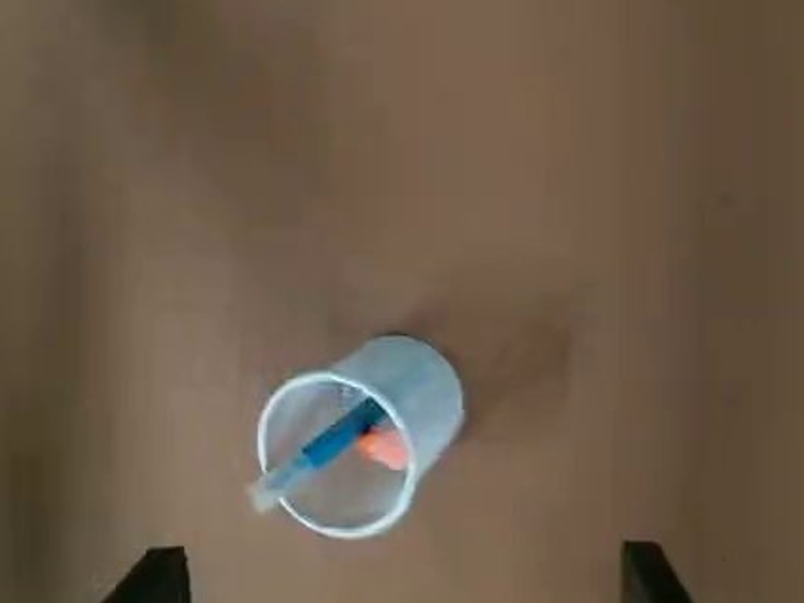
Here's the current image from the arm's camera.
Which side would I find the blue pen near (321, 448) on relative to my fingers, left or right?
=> Left.
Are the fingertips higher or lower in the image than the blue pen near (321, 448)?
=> Lower.
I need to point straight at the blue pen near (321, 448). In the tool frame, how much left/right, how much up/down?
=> 6.2 cm to the left, then 5.7 cm down.
